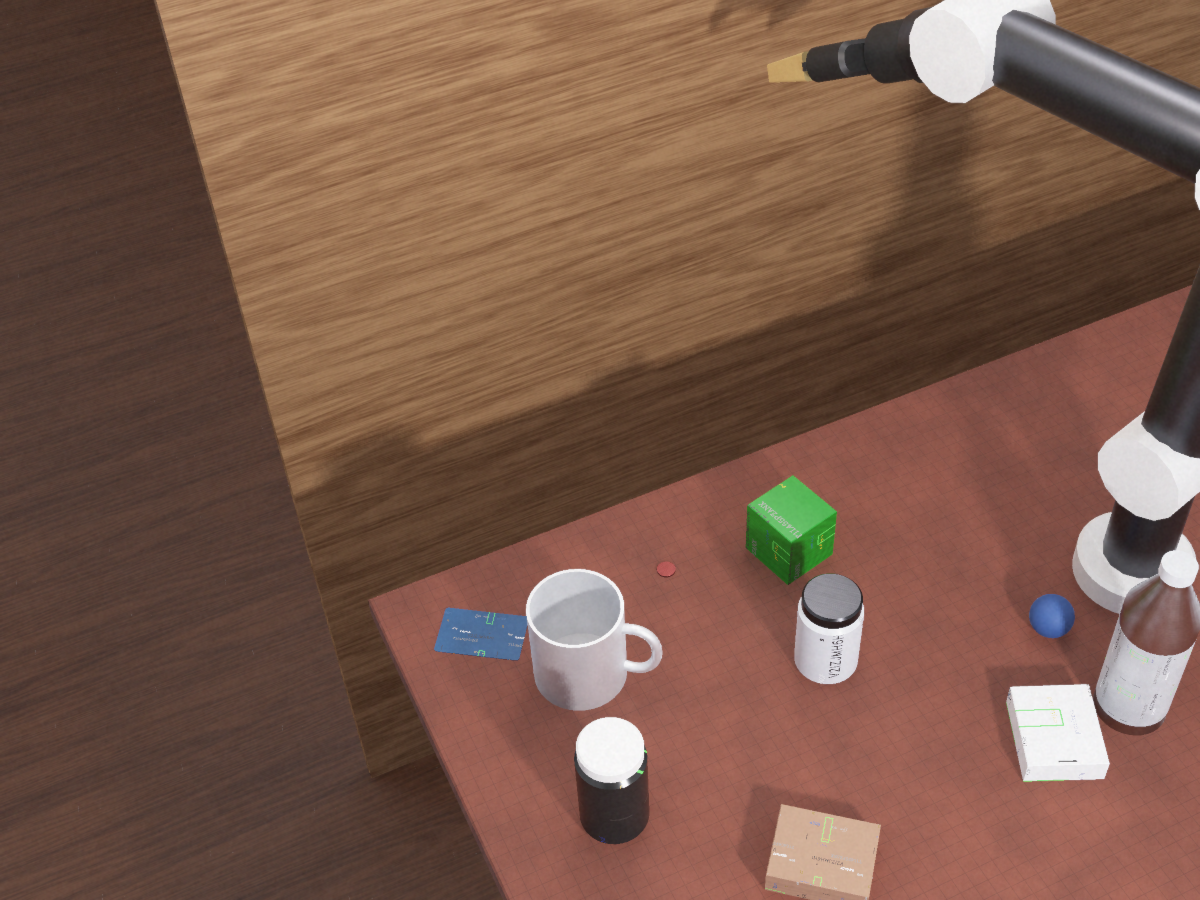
<question>Is it the mug at pixel [579, 621] or the point at [1125, 114] that's closer to the camera?
(a) the mug at pixel [579, 621]
(b) the point at [1125, 114]</question>
<answer>(b)</answer>
<question>What's the depth of the box at pixel [790, 529] in this frame?
(a) 1.58 m
(b) 2.96 m
(c) 0.84 m
(d) 5.55 m</question>
<answer>(a)</answer>
<question>Distance from camera to the point at [593, 755]: does it exceed 3 m?
(a) No
(b) Yes</question>
<answer>(a)</answer>
<question>What's the camera's distance to the point at [769, 231]?
(a) 0.85 m
(b) 1.98 m
(c) 1.30 m
(d) 3.02 m</question>
<answer>(b)</answer>
<question>the depth at the point at [938, 834]?
(a) 0.90 m
(b) 1.42 m</question>
<answer>(b)</answer>
<question>What distance separates the point at [1066, 291] from the camera?
(a) 1.47 m
(b) 2.33 m
(c) 5.89 m
(d) 3.71 m</question>
<answer>(b)</answer>
